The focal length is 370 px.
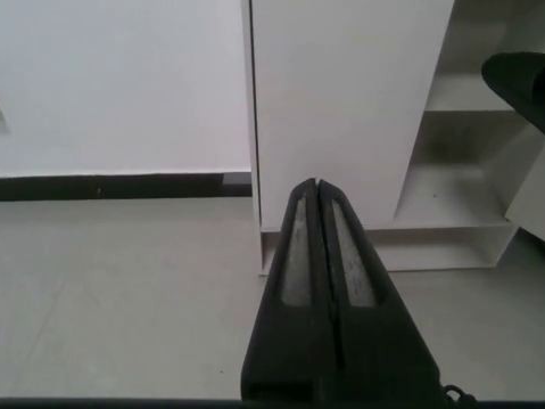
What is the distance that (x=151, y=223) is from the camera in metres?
0.79

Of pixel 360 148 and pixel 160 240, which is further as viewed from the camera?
pixel 160 240

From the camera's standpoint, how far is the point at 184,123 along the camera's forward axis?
74.8cm

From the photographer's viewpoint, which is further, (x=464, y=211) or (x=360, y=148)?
(x=464, y=211)

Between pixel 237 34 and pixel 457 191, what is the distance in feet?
1.62

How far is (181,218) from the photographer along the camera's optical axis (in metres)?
0.81

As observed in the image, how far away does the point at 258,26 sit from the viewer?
0.41 metres

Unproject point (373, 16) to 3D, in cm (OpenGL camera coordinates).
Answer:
(11.2, 20.9, -40.9)

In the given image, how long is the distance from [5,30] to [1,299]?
46.3 cm

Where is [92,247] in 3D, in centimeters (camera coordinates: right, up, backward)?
(-36.0, -8.7, -75.2)

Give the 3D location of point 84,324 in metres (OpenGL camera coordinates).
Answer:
(-0.321, -0.204, -0.639)

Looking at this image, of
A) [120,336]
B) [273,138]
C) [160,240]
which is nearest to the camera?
[273,138]

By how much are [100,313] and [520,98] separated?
2.242 feet

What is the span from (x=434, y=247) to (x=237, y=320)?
42.3 centimetres

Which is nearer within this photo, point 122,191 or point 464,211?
point 464,211

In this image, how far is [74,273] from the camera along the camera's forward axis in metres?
0.71

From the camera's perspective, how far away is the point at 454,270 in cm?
72.7

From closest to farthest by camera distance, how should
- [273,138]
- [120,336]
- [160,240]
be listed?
[273,138]
[120,336]
[160,240]

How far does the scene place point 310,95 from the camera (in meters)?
0.47

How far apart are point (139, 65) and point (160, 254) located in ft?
1.17

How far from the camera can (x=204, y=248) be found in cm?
75.1

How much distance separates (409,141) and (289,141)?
6.67 inches

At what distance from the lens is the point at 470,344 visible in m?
0.61
